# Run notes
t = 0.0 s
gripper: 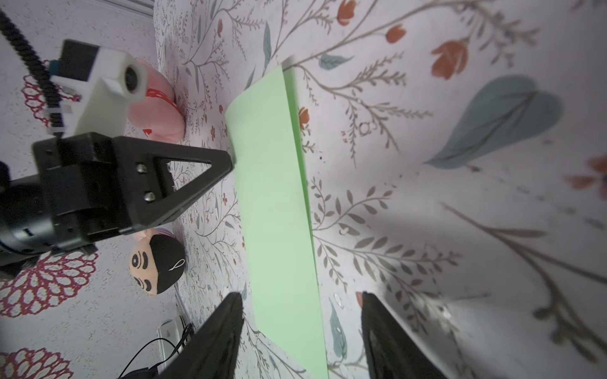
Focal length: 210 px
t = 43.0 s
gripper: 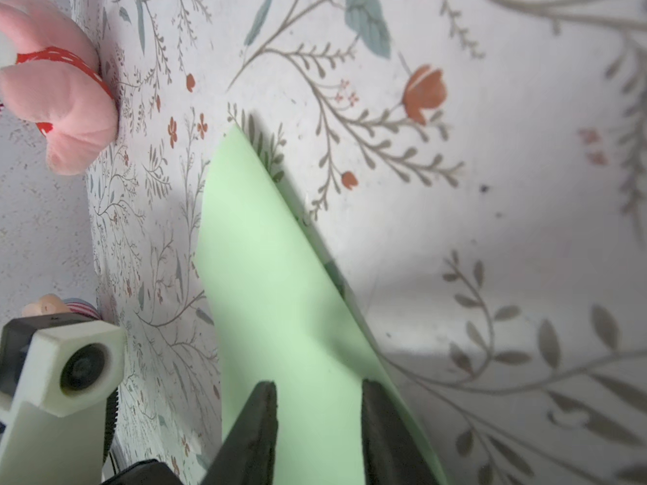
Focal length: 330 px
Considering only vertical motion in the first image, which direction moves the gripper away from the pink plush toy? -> Down
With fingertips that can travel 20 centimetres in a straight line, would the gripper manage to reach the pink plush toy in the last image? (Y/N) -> N
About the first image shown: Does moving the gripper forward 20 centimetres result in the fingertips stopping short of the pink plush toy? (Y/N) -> Y
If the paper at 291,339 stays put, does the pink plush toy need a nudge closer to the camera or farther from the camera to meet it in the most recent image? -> Closer
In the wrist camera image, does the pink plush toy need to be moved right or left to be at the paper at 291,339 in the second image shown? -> Right
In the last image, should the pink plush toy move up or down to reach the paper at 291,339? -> Down
